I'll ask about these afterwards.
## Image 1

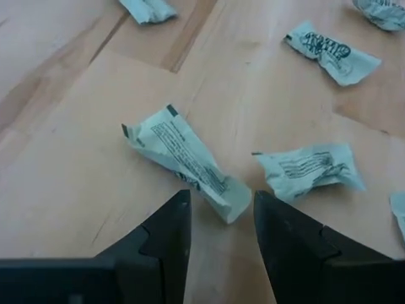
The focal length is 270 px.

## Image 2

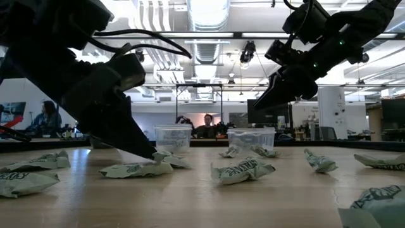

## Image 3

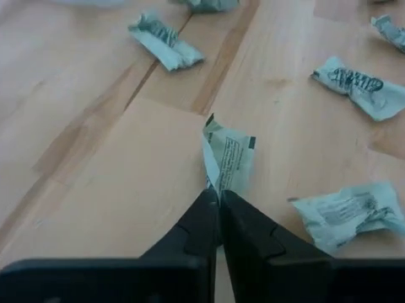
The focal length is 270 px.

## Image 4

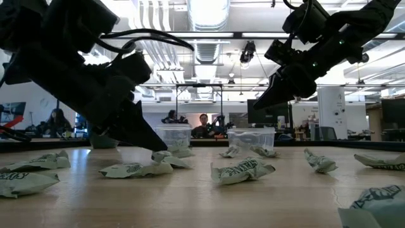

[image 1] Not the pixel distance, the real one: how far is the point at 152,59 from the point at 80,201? 0.085 m
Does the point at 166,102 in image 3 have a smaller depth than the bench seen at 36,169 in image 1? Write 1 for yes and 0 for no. 0
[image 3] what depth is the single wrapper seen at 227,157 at 0.125 m
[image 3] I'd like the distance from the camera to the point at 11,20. 0.191 m
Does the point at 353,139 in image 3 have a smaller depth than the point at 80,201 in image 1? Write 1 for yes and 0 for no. 0
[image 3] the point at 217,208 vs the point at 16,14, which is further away the point at 16,14
